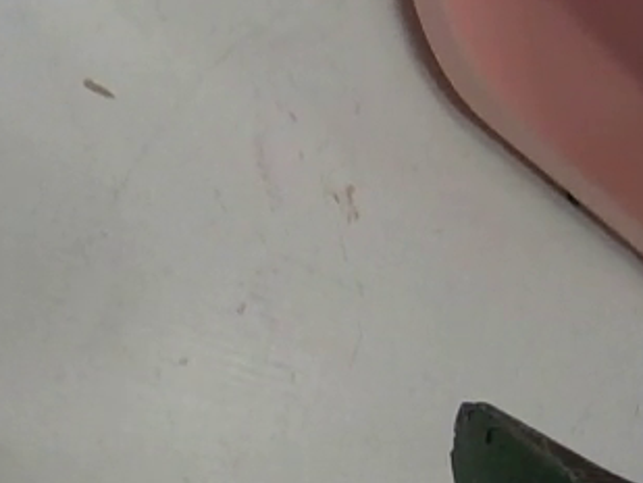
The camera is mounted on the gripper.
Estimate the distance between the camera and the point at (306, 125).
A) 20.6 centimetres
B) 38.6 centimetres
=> B
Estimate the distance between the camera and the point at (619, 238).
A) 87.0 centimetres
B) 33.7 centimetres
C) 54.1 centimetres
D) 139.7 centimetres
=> C
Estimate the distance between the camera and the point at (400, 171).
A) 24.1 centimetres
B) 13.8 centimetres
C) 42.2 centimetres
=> C
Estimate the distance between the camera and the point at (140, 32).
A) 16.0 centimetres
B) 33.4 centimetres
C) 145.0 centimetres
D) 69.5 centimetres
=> B
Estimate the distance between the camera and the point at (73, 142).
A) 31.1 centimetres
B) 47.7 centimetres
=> A
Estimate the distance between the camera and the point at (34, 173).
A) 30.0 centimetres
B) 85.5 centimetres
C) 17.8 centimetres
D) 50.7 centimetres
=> A
